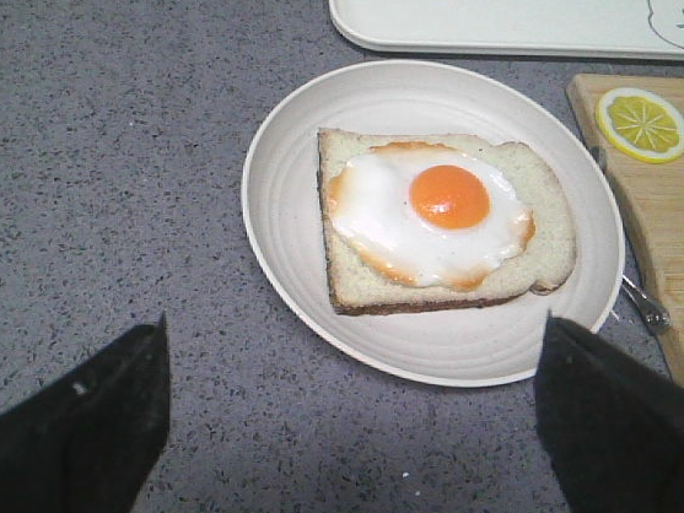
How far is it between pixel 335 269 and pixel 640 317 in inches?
6.48

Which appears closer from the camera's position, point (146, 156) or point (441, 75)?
point (146, 156)

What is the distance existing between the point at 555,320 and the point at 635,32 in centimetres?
43.2

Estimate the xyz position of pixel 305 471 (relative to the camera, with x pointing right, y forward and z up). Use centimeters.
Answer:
(-1.5, 25.8, -8.9)

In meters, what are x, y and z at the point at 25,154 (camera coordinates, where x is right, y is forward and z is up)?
(-0.165, 0.317, 0.054)

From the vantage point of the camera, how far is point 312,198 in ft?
1.068

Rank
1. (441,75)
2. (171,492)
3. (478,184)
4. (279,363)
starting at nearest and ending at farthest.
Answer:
(171,492) < (279,363) < (478,184) < (441,75)

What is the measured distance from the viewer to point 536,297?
0.311m

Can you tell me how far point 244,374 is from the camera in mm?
275

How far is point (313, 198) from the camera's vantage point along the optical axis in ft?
1.069

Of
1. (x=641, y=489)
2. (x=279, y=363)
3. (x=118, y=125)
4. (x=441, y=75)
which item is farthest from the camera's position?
(x=441, y=75)

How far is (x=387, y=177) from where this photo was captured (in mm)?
309

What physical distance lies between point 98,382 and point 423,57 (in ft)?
1.181

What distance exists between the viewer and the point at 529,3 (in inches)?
17.66

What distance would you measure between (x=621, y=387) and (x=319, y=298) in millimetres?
213

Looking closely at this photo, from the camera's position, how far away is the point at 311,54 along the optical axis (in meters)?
0.386

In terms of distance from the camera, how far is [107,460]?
85mm

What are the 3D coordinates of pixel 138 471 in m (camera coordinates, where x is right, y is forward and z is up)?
(-0.031, 0.094, -0.032)

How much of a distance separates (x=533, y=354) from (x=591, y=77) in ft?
0.671

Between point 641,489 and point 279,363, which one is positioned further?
point 279,363

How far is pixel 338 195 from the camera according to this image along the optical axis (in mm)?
300

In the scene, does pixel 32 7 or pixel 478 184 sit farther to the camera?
pixel 32 7

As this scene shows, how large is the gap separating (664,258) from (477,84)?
143 millimetres
